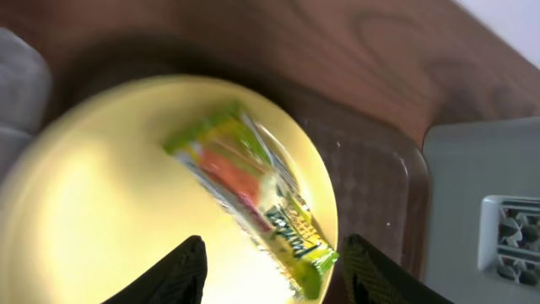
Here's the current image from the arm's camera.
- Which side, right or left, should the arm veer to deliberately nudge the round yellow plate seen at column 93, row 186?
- Left
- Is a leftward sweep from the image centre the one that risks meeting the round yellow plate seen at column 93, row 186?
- Yes
